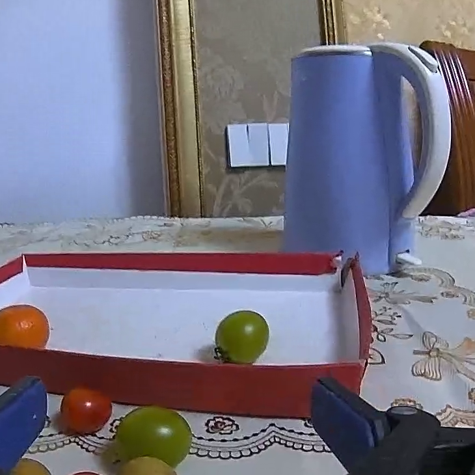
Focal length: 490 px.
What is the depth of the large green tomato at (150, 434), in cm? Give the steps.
Actual size: about 3.5 cm
Edges: (116, 430), (191, 440)
Size in the image = sqrt((191 - 116)^2 + (440 - 430)^2) = 76 px
Depth = focal length * actual size / size in the image = 490 * 3.5 / 76 = 22.6 cm
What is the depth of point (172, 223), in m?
0.745
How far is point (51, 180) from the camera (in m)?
1.072
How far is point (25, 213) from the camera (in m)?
1.085
